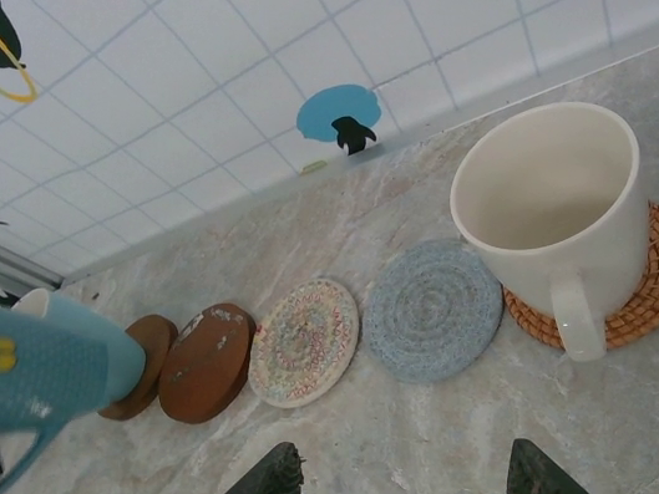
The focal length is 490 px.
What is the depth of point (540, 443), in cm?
26.2
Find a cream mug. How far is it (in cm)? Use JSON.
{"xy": [551, 202], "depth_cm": 26.6}
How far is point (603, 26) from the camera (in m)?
0.39
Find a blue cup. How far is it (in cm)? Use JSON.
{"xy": [52, 363], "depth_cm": 28.5}
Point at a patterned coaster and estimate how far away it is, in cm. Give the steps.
Pixel: (304, 341)
Edge pixels: (276, 406), (335, 280)
Apparent size = sqrt((335 - 276)^2 + (406 - 280)^2) = 139 px
True size: about 10.7 cm
Depth = focal length * true size / apparent size = 490 * 10.7 / 139 = 37.7 cm
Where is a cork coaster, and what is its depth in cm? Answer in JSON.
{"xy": [151, 342], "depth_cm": 48.2}
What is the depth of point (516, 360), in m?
0.29
